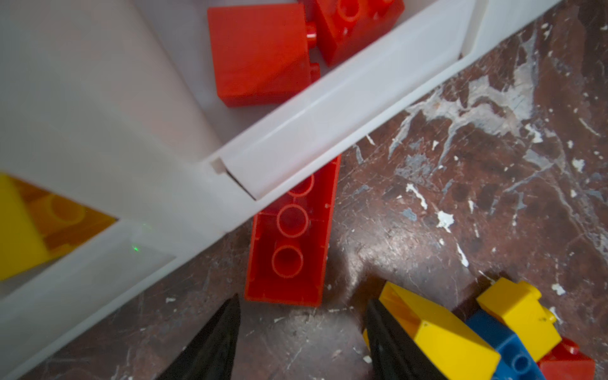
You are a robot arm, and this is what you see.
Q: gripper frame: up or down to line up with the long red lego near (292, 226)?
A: Move the gripper up.
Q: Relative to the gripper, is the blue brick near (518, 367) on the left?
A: No
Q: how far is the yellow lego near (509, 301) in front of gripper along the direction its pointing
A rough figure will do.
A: It's 0.01 m.
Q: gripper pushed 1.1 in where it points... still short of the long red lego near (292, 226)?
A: No
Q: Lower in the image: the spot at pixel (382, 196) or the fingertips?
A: The fingertips are lower in the image.
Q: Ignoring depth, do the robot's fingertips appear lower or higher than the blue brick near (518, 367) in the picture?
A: In the picture, the robot's fingertips appear higher than the blue brick near (518, 367).
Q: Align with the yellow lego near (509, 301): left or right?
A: For the yellow lego near (509, 301), it's right.
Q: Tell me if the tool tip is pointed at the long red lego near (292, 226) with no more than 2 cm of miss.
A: No
